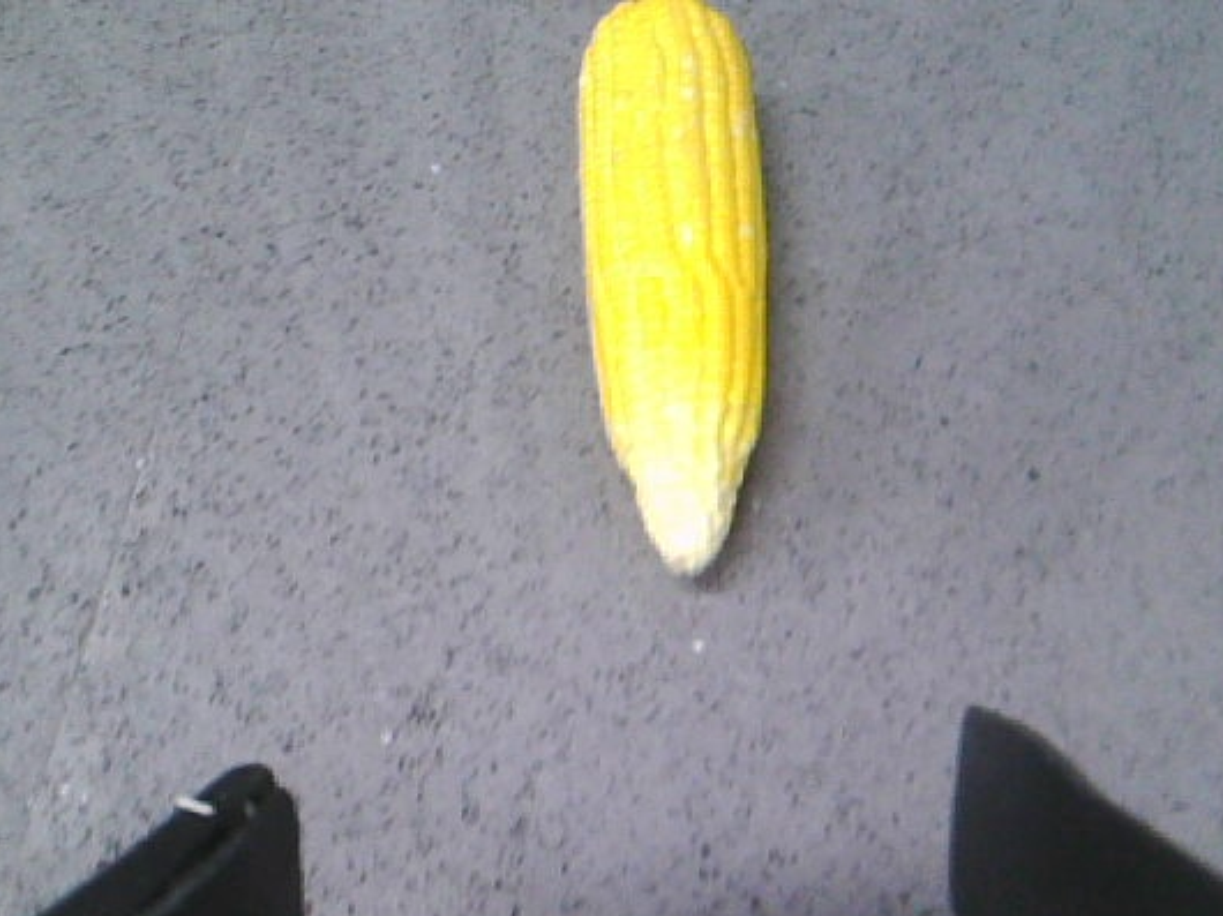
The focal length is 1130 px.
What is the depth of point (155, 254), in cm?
34.3
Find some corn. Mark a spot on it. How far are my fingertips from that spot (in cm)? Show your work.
Where the fingertips would meet: at (640, 838), depth: about 11.7 cm
Corn: at (668, 116), depth: about 30.6 cm
Forward = object depth - fingertip depth = 30.6 - 11.7 = 18.9 cm
Right of the fingertips: about 1.2 cm
Down from the fingertips: about -14.2 cm
Straight-line distance = sqrt(forward^2 + right^2 + down^2) = sqrt(18.9^2 + 1.2^2 + (-14.2)^2) = 23.7 cm
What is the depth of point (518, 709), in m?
0.27
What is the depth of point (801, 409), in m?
0.31
